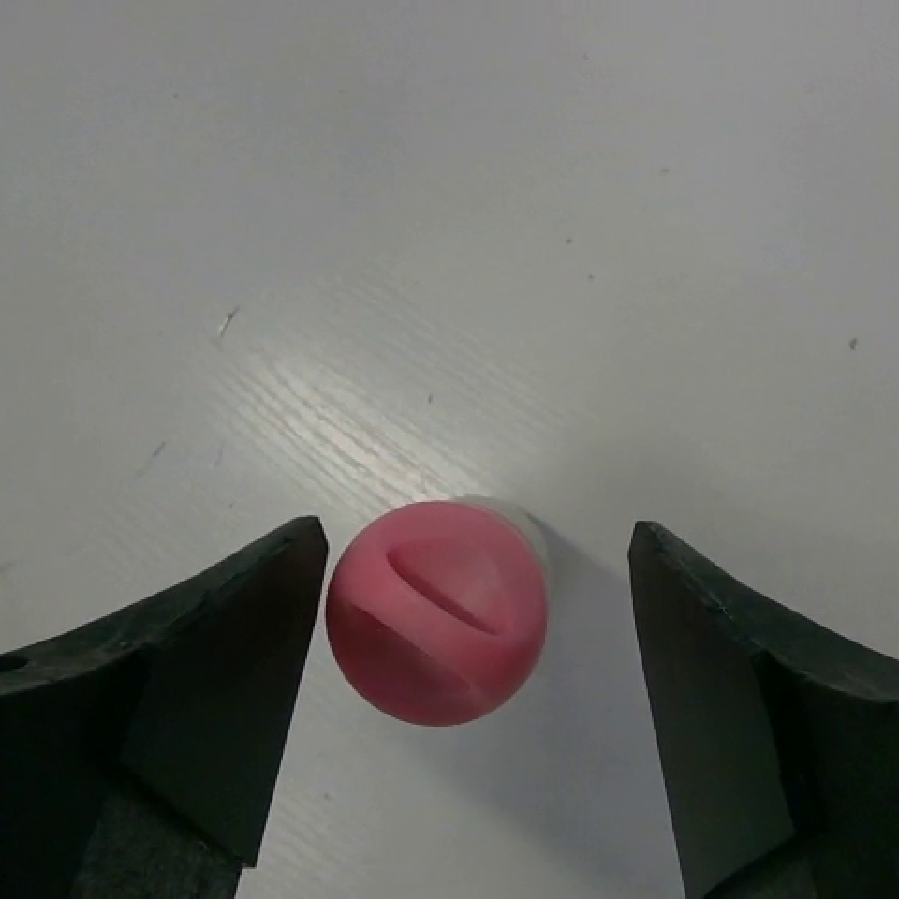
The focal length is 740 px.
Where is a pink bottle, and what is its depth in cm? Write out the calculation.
Pixel: (437, 594)
Endpoints: (437, 502), (437, 723)
Apparent size = 723 - 502 = 221 px
Physical size ≈ 3.9 cm
Depth = focal length · physical size / apparent size = 740 · 3.9 / 221 = 13.1 cm
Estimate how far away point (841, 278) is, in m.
0.261
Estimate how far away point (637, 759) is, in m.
0.245
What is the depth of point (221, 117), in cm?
27.5
